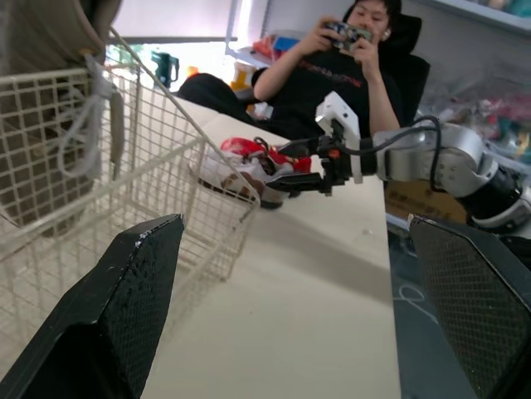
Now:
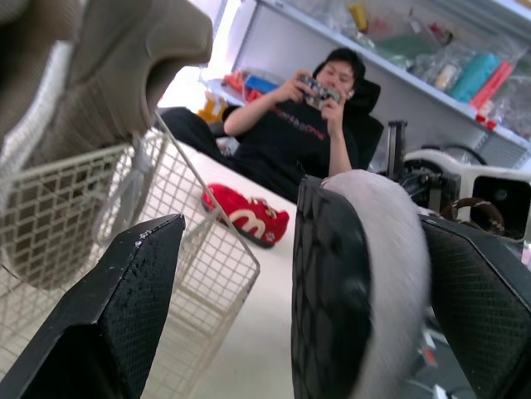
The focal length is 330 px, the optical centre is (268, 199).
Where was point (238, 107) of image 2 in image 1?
[265, 69]
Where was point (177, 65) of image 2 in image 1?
out of view
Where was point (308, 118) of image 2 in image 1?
[341, 68]
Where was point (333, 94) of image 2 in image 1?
[364, 32]
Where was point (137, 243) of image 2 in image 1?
on the gripper
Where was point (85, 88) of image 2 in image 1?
[13, 3]
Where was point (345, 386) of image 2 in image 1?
moved
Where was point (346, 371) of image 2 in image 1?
moved
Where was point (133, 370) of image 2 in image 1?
on the gripper
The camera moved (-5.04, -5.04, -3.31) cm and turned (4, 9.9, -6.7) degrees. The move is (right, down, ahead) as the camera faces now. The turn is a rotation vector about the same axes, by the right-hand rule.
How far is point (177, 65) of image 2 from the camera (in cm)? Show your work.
In image 1: out of view, so can't triangulate
Depth ≈ 21.1 cm
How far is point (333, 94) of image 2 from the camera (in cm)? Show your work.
In image 1: (364, 32)
Lens distortion: small
Corrected for the turn = (364, 32) rotated by (-4, -9.9, 6.7) degrees = (319, 74)
Shift in y = 74 - 94 = -20 px
Pixels from centre = 74 - 199 = -125 px
Depth = (focal length × move down - pixels from centre × move ahead) / shift = (330 × (-5.04) - (-125) × (-3.31)) / (-20) = (-1663.2 - 413.75) / (-20) = -2076.95 / (-20) = 103.8 cm
